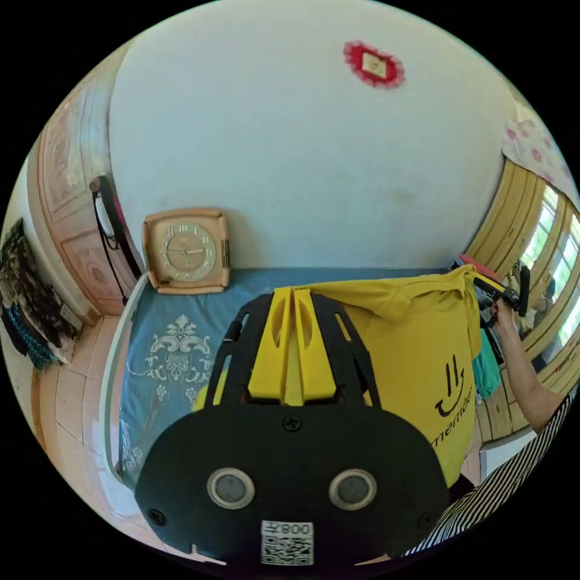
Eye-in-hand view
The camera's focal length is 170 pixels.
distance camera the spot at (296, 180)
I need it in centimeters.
79.6cm
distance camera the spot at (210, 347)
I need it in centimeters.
76.4cm
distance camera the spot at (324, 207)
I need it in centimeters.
94.7cm
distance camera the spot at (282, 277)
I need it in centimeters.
118.1cm
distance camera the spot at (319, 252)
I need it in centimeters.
120.6cm
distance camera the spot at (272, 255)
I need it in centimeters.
115.1cm
